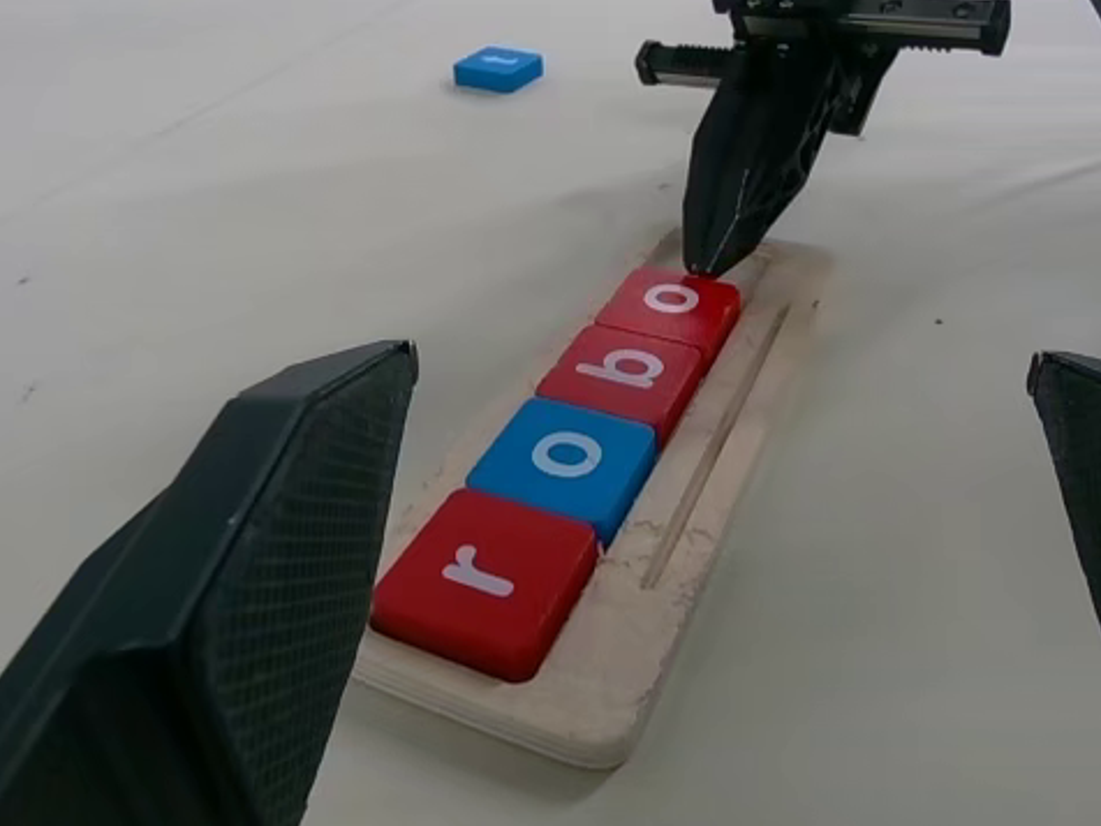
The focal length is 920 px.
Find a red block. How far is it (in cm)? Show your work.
Position in the image: (484, 588)
Opposite edges: (407, 550), (569, 611)
Size in pixels = sqrt((569 - 407)^2 + (611 - 550)^2) = 173 px
True size: about 2.9 cm
Distance = focal length * true size / size in pixels = 920 * 2.9 / 173 = 15.4 cm
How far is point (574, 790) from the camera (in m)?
0.13
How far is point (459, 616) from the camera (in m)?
0.14
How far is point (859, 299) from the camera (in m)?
0.24
